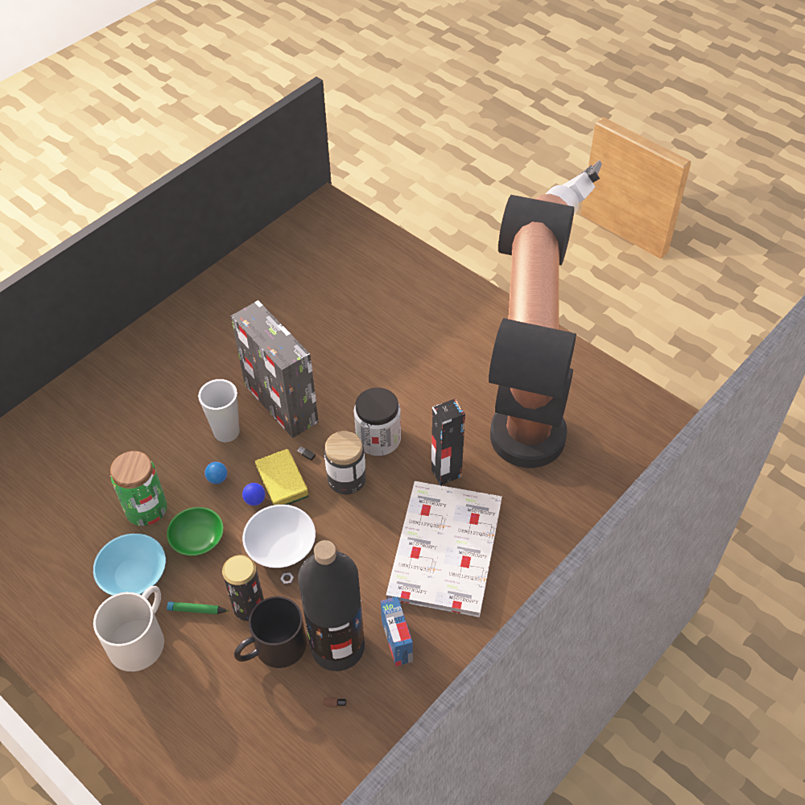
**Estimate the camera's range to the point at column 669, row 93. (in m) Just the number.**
3.67

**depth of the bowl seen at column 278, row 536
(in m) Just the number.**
1.86

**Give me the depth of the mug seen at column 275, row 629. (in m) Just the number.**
1.76

